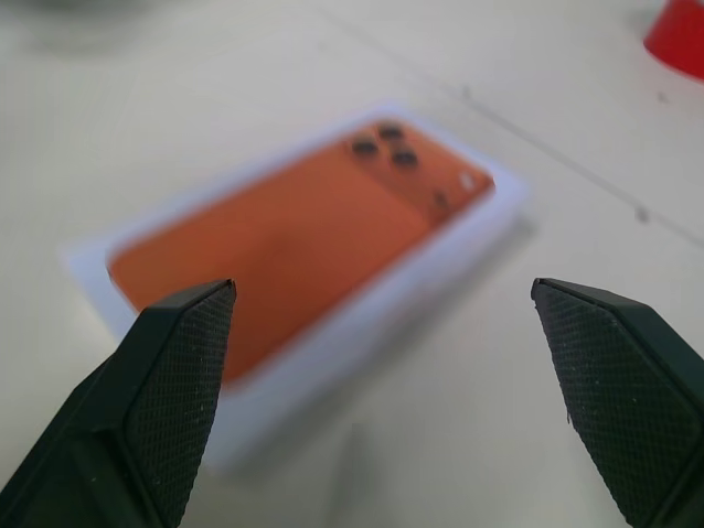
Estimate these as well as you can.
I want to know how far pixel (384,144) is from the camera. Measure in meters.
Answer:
0.217 m
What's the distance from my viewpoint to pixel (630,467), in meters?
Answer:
0.070 m
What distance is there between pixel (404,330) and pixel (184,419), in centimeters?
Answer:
11.3 cm
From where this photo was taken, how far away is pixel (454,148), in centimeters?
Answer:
23.3 cm
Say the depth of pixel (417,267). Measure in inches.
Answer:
6.7 in
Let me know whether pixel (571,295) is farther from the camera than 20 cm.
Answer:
no
